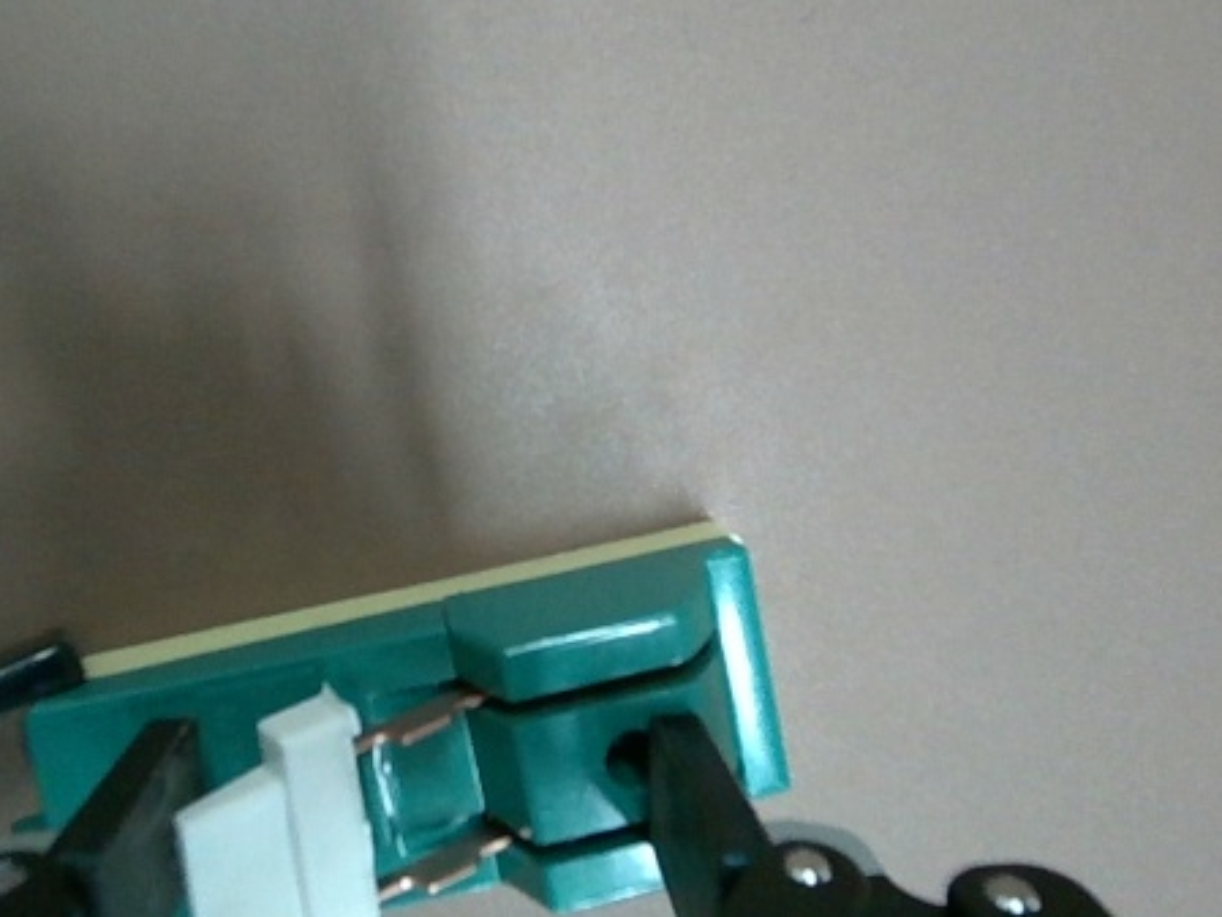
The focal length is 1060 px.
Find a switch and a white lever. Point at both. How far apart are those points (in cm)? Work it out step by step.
Switch: at (619, 646), depth ≈ 15.1 cm
White lever: at (278, 847), depth ≈ 14.4 cm
Gap in the image plane ≈ 5.4 cm
Depth gap = 15.1 - 14.4 = 0.7 cm
Straight-line distance = sqrt(gap in the image plane^2 + depth gap^2) = sqrt(5.4^2 + 0.7^2) = 5.4 cm
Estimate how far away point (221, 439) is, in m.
0.188
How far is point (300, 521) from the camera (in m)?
0.190
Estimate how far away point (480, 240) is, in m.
0.191
